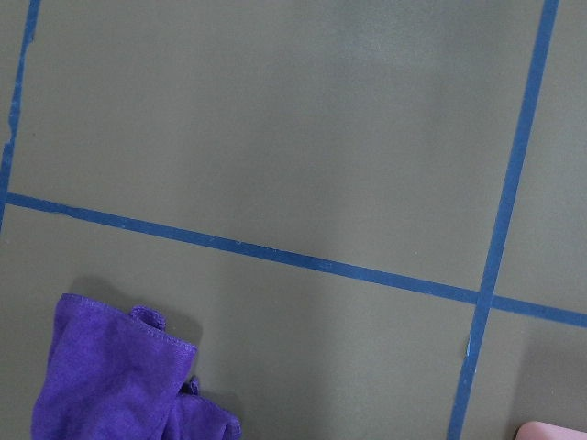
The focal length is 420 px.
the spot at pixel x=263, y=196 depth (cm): 33.3
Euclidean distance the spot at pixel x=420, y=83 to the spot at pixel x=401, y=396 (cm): 23.7
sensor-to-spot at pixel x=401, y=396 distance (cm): 32.4
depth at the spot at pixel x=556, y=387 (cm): 31.1
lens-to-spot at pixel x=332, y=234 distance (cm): 32.8
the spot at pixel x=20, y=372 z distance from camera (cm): 36.4
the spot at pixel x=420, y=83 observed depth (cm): 31.7
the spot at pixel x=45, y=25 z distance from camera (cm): 35.1
